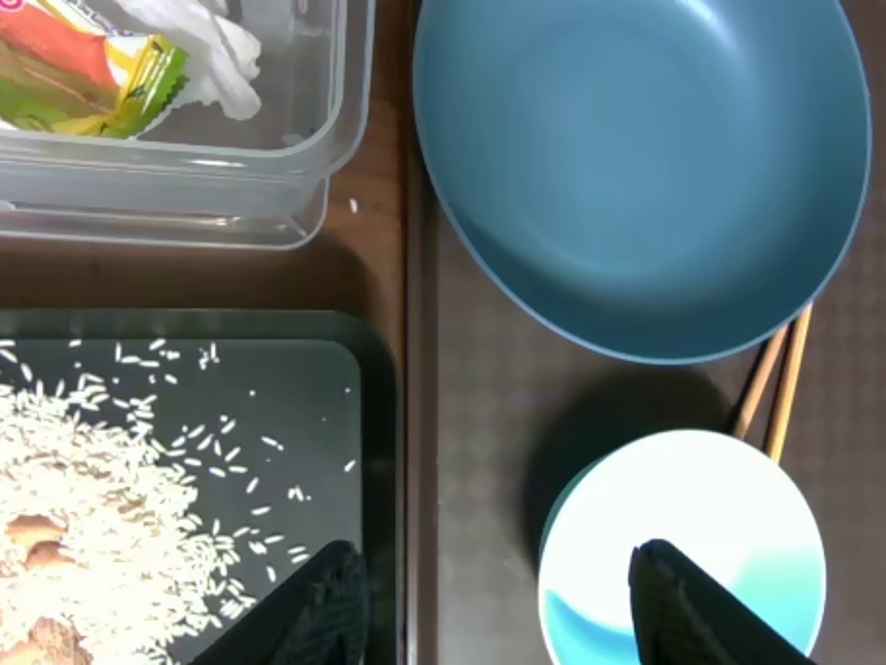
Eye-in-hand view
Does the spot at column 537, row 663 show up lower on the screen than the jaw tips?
yes
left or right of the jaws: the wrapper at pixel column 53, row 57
left
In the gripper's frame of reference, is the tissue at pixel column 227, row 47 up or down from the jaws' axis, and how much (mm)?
71 millimetres up
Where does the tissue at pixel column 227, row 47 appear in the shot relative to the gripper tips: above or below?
above
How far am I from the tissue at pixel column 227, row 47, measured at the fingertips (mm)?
about 191 millimetres
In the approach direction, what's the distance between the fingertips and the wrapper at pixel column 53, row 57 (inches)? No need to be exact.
about 5 inches
